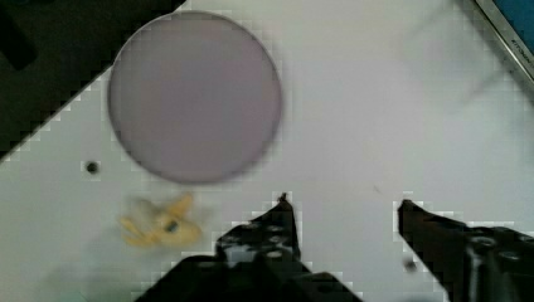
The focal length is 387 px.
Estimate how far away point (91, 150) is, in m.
0.527
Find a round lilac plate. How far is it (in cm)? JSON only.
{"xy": [194, 94], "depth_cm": 51.8}
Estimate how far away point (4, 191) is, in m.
0.523
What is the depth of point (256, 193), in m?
0.530
